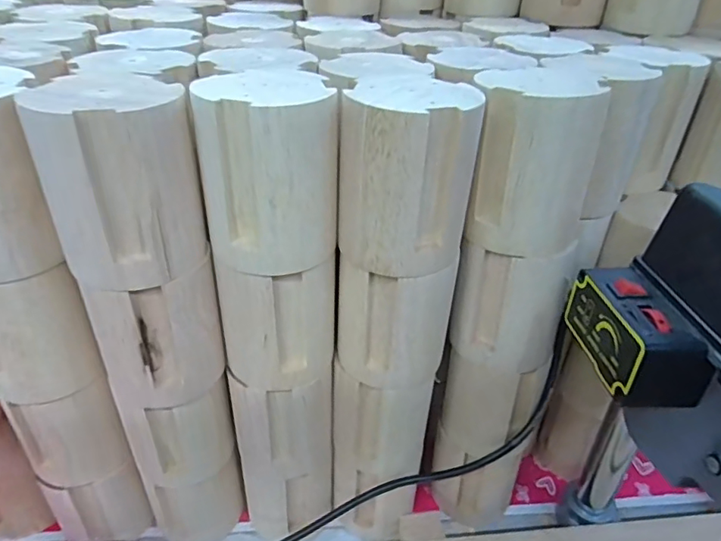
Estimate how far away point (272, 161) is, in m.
0.263
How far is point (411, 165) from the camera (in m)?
0.267
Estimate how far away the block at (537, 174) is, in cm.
32.6
